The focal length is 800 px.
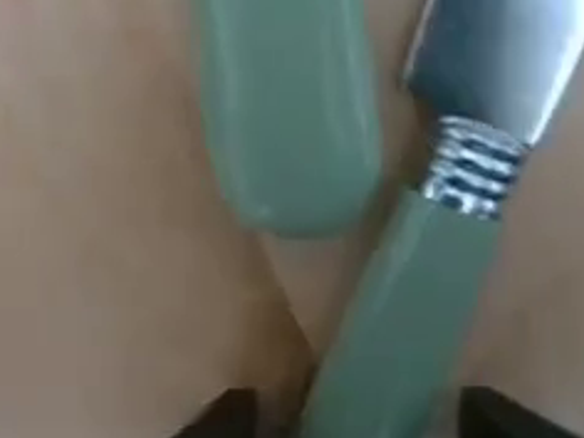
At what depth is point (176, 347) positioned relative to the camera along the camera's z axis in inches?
3.43

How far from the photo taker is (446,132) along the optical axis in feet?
0.265

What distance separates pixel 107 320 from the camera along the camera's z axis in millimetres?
85

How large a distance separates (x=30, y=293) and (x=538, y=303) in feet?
0.176

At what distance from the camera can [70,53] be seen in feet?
0.259

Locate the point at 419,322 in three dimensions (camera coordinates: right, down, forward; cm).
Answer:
(1.3, 1.1, 8.4)

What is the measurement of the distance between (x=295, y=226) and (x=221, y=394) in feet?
0.085

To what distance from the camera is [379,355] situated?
0.279ft

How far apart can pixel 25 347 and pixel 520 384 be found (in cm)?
5.4

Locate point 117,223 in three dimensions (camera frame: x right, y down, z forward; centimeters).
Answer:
(-1.8, 0.1, 8.4)

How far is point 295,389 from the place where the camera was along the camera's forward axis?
9.0 centimetres

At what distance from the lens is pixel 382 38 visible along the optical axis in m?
0.080

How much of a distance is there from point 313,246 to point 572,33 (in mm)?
33

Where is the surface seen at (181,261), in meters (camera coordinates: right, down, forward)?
(-0.012, 0.005, 0.086)

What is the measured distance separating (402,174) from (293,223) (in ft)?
0.044

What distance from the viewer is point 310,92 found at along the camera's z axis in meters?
0.078

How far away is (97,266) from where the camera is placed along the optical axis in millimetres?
84
